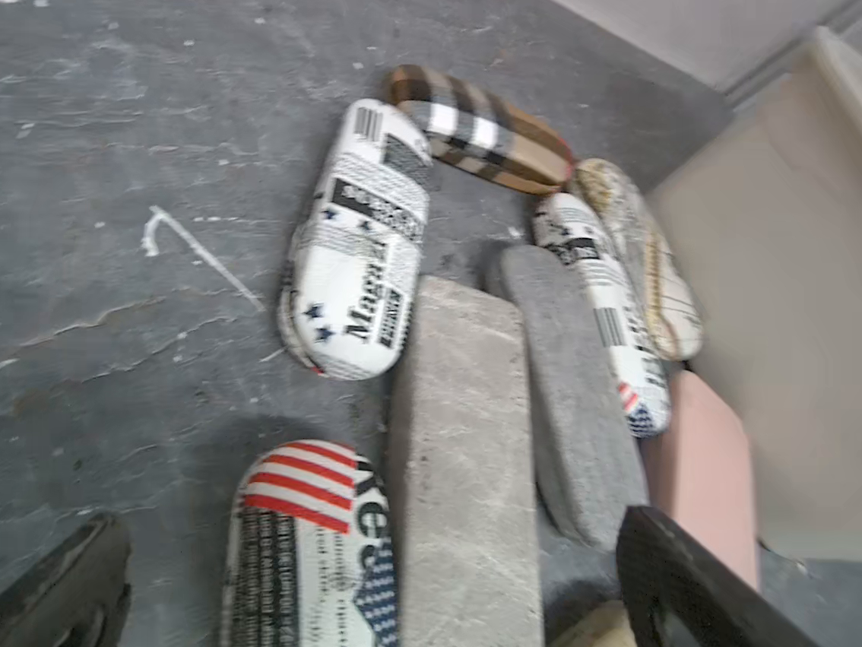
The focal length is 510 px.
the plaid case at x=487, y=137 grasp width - 0.055 m
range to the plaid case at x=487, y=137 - 0.342 m
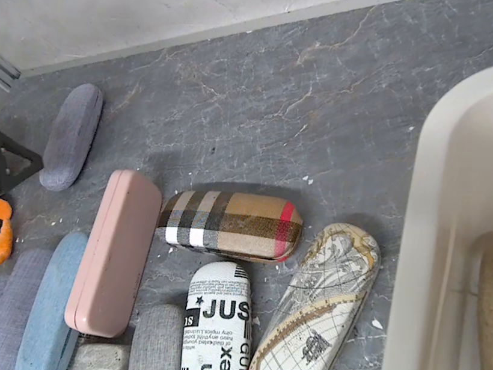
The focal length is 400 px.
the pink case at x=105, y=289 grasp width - 0.066 m
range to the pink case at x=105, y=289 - 0.401 m
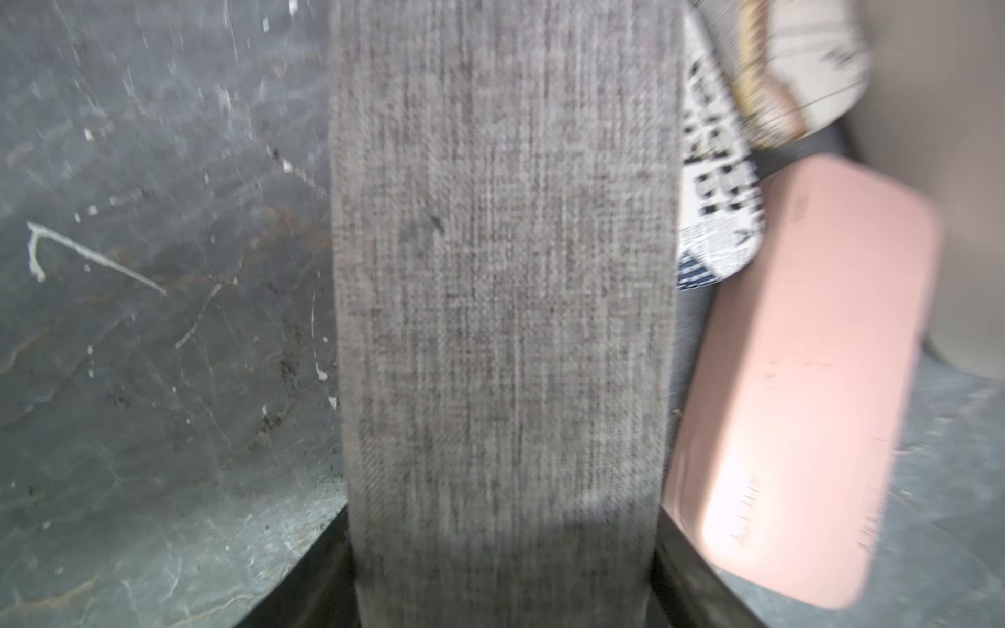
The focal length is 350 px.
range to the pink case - 0.137 m
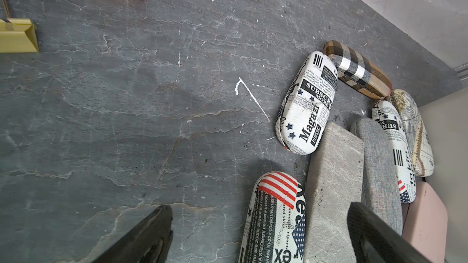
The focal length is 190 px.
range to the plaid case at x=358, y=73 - 0.317 m
